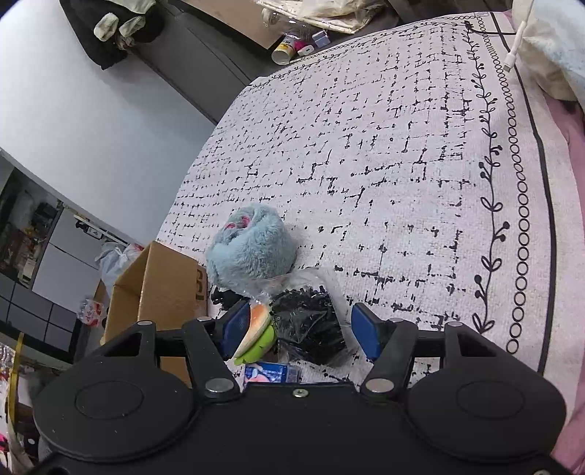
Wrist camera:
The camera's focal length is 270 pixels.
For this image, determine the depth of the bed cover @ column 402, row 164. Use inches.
That's 9.2 inches.
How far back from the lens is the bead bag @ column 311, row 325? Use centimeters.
It's about 17.5 centimeters away.
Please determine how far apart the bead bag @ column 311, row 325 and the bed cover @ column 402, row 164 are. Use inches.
approx 6.4 inches
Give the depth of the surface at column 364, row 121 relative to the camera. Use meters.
Looks like 0.305 meters.
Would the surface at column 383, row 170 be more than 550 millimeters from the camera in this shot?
No.
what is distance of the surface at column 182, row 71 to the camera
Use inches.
I'd estimate 47.9 inches.
